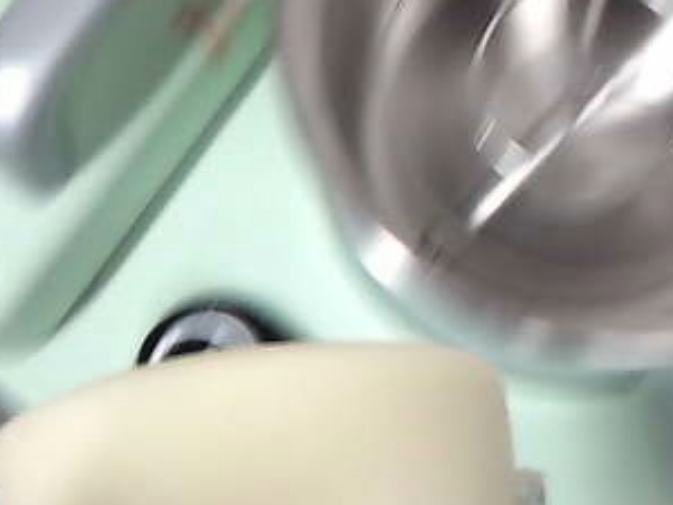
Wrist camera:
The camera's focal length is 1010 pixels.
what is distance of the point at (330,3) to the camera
0.247 m
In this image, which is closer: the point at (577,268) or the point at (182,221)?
the point at (577,268)
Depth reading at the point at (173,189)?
0.313 m
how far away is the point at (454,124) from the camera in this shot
0.274 m
